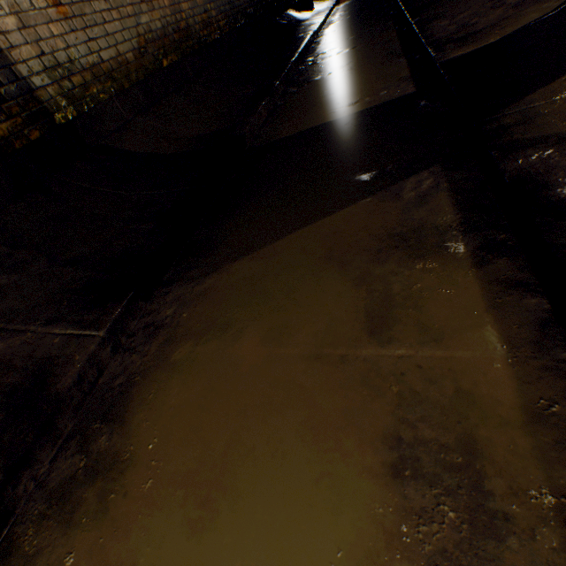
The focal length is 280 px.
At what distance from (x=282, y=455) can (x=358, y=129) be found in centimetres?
223

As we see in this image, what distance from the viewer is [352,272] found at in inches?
46.9

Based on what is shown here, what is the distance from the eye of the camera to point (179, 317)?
136cm

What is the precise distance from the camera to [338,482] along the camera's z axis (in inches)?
28.4

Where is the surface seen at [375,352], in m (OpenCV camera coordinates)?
(0.30, 0.23, 0.92)

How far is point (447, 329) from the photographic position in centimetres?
90

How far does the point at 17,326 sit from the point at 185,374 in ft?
3.35

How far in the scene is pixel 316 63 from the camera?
439cm

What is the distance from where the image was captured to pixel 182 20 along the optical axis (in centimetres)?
427

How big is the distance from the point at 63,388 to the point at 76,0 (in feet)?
12.3

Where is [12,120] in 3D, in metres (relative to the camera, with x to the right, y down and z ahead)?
(-2.12, -1.28, 2.22)

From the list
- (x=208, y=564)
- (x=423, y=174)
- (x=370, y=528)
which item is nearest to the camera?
(x=370, y=528)

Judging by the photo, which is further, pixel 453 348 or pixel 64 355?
pixel 64 355

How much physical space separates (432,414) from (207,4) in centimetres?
690

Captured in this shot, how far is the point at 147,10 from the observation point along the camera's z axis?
11.9ft

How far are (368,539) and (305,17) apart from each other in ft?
38.3

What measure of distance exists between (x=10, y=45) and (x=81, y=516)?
3.31 meters

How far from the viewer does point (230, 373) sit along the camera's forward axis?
41.2 inches

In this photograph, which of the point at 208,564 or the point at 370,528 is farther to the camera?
the point at 208,564

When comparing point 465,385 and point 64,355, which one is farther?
point 64,355

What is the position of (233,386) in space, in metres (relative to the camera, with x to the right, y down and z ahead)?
(-0.17, 0.37, 1.01)

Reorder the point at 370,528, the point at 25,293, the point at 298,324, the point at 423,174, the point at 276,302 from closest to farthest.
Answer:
the point at 370,528, the point at 298,324, the point at 276,302, the point at 423,174, the point at 25,293

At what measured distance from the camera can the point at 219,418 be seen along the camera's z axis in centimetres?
94
